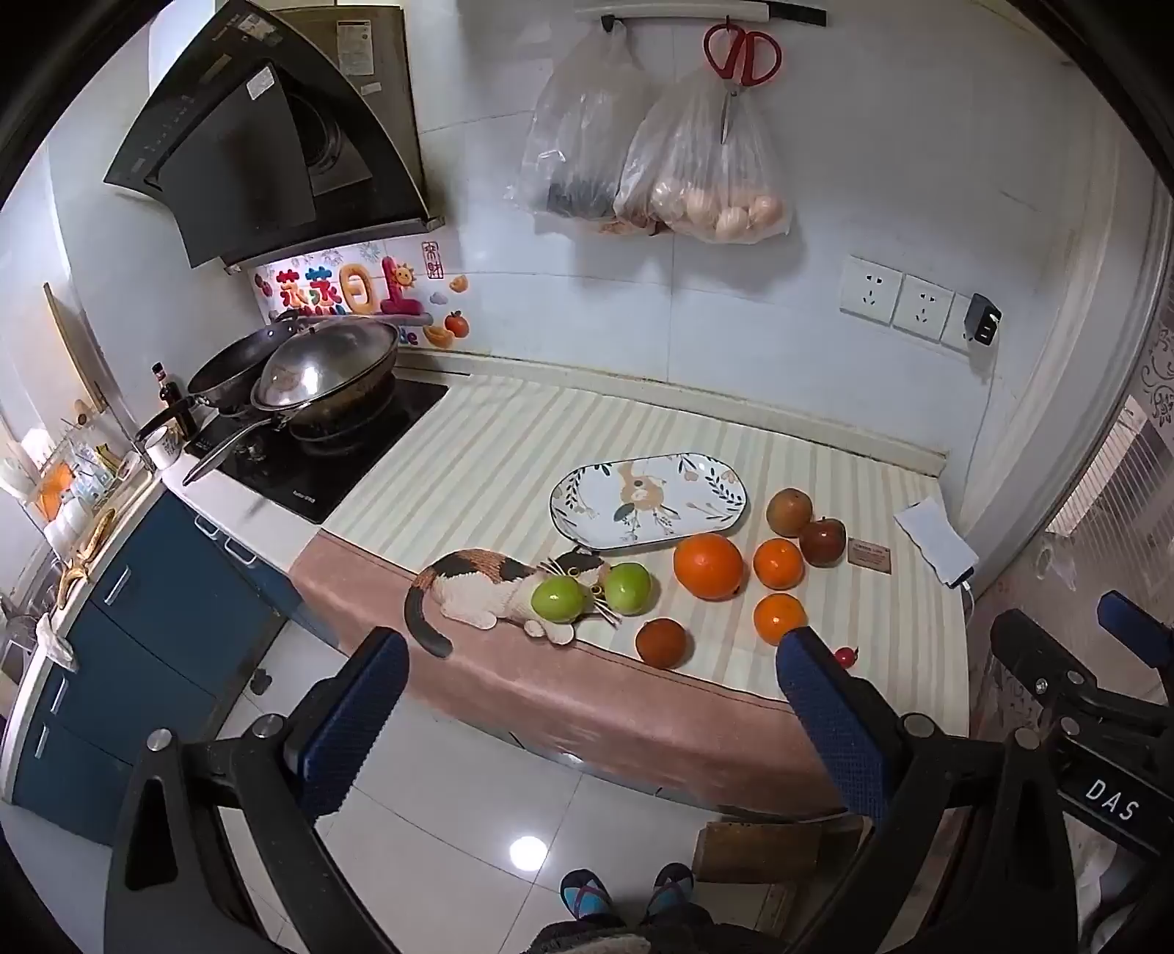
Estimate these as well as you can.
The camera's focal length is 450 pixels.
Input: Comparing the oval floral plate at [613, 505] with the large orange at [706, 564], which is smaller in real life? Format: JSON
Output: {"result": "large orange"}
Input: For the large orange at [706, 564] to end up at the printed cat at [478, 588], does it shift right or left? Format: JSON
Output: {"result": "left"}
